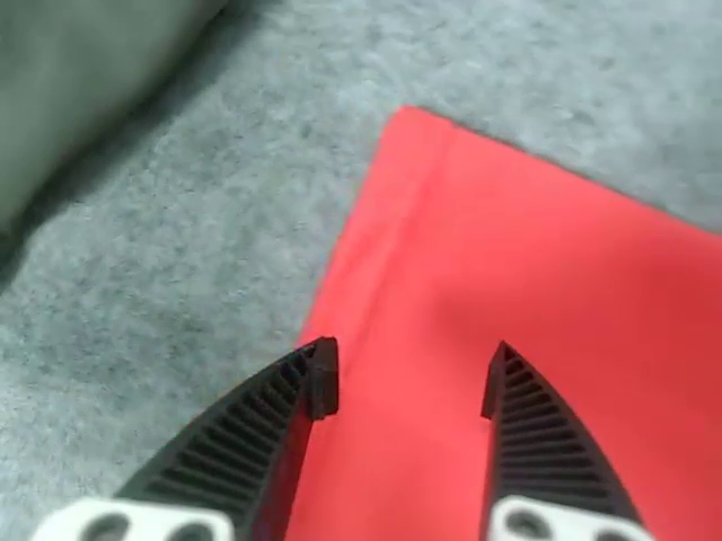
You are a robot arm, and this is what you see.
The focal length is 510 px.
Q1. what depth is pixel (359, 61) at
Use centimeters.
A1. About 17.1 centimeters.

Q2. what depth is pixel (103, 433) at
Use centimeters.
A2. About 18.6 centimeters.

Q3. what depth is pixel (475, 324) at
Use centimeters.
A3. About 16.8 centimeters.

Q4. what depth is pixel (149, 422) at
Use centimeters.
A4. About 18.3 centimeters.

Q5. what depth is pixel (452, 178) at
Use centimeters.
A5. About 16.8 centimeters.

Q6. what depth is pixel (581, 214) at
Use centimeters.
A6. About 16.3 centimeters.

